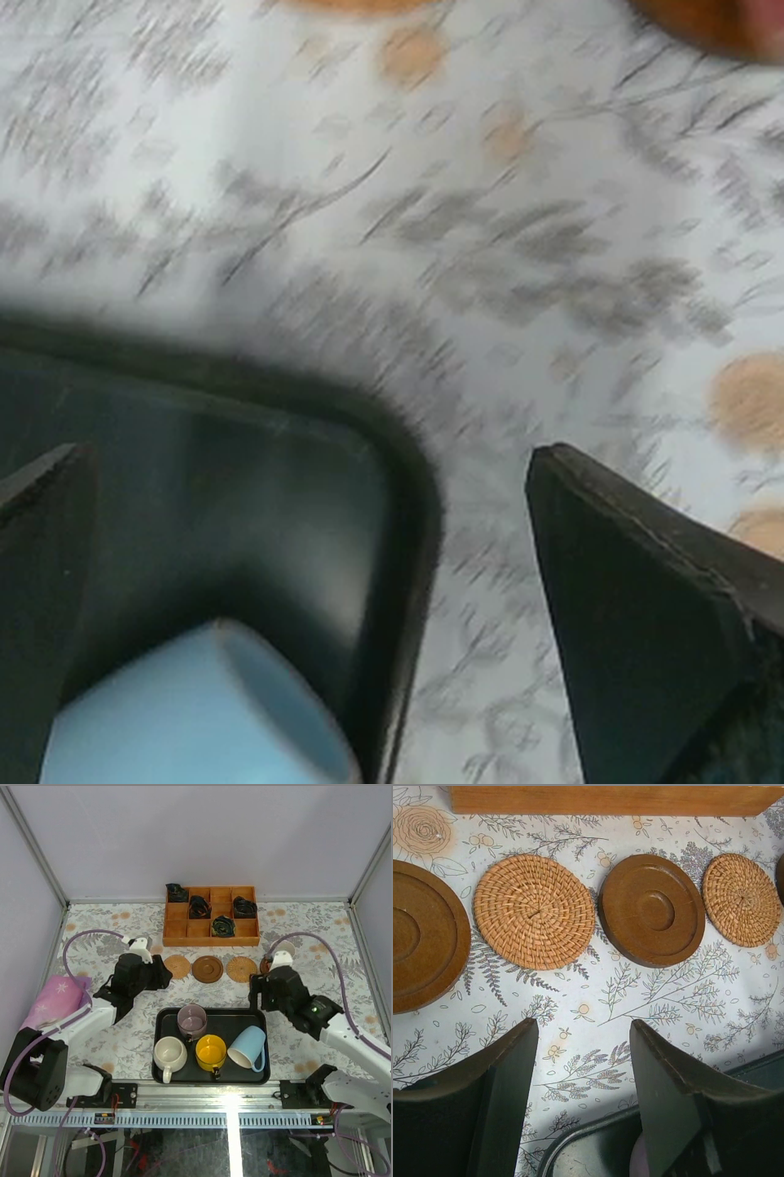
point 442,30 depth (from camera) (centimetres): 28.1
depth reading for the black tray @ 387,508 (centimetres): 28.4
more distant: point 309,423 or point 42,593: point 309,423
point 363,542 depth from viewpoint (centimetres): 28.6
